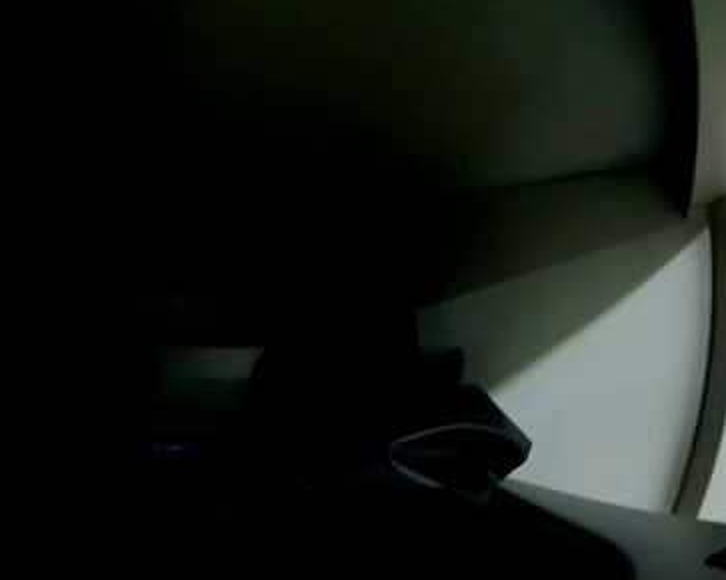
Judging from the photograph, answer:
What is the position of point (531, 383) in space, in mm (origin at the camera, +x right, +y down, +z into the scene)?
(111, 59, 175)

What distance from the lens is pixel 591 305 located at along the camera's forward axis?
0.501 feet

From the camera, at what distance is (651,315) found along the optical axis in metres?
0.128

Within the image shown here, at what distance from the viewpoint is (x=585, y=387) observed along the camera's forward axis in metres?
0.152

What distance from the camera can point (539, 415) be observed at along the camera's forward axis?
0.169 meters

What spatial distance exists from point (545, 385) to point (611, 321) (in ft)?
0.192

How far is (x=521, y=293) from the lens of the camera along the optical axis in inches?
7.19

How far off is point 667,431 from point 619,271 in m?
0.103

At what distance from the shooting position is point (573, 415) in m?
0.155

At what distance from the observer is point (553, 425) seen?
16.2cm

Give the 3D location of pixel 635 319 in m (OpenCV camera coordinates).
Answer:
(0.156, 0.011, 0.135)

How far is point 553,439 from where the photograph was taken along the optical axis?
0.526 feet
